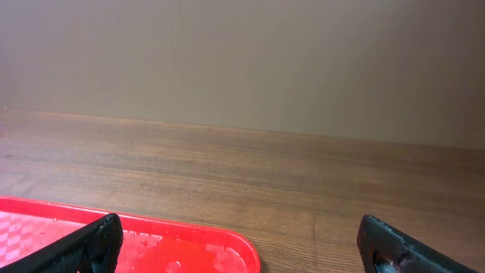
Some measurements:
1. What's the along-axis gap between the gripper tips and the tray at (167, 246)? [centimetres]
14.2 centimetres from the fingertips.
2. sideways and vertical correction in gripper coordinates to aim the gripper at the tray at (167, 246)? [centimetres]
In the gripper's frame, pointing the fingers straight at the tray at (167, 246) calls for a shift of 8.9 centimetres left and 17.5 centimetres down.
